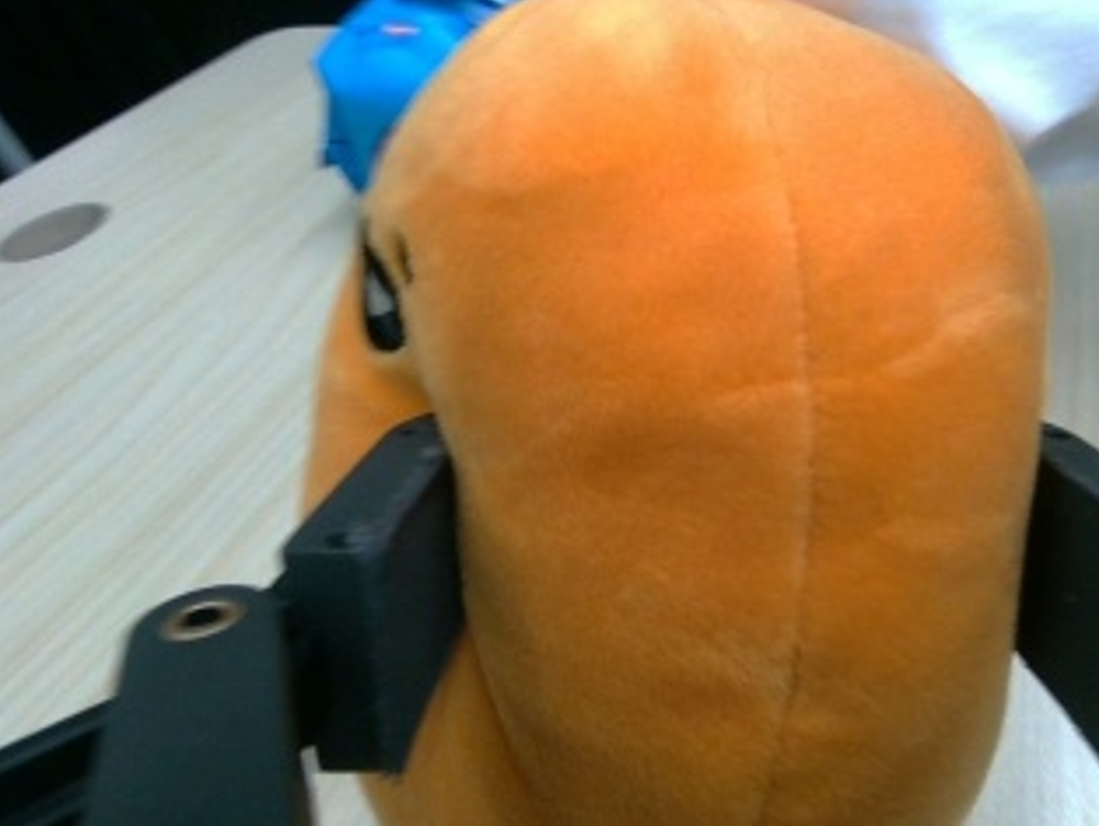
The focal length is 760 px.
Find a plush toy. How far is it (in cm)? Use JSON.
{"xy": [698, 281], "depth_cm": 6.3}
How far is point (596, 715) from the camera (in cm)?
7.2
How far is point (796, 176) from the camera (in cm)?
6.4
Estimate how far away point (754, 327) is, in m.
0.06
